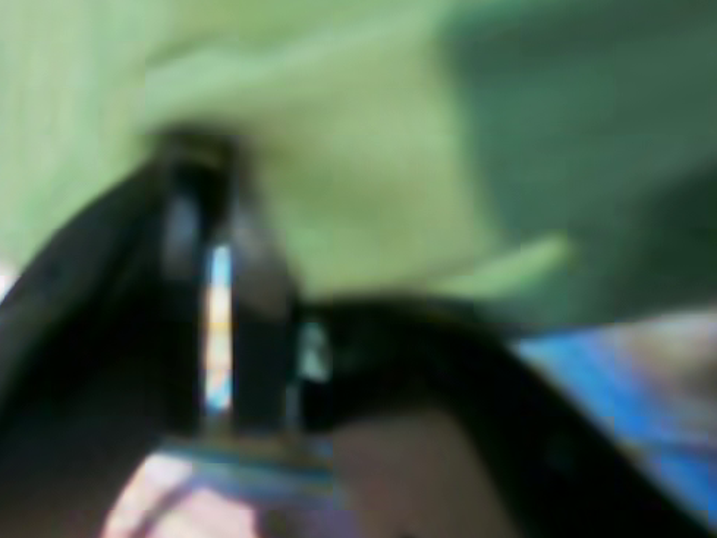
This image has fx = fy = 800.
distant one of point <425, 409>, point <5, 98> = point <5, 98>
point <13, 103>/point <673, 361> farther from lens = point <13, 103>
point <313, 235> camera range = 97 millimeters
point <13, 103> / point <313, 235> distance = 70 millimeters
spatial distance point <673, 361> to point <425, 409> = 39 millimeters
depth reading for point <415, 355> = 80 millimeters
3D distance between point <5, 98> and point <415, 355> = 95 millimeters
